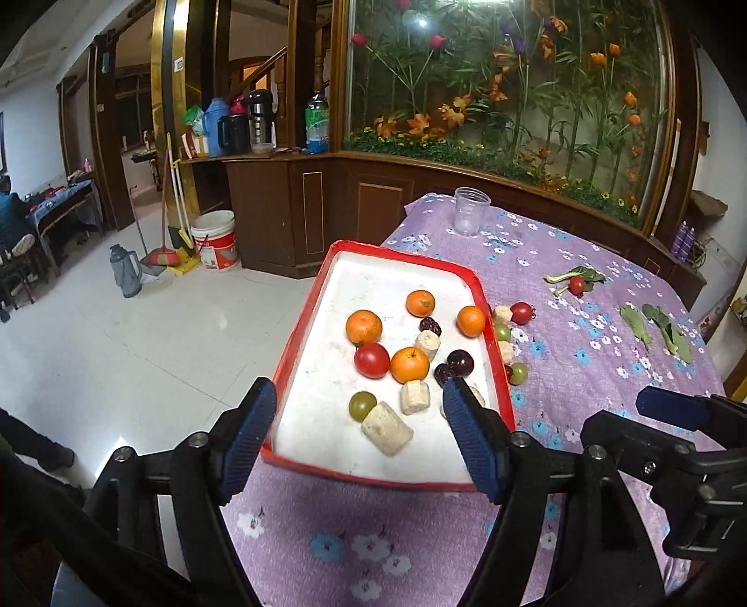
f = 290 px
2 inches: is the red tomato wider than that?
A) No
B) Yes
A
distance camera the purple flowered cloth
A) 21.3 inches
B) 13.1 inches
B
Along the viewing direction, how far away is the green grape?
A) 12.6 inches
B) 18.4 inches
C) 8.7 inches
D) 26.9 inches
C
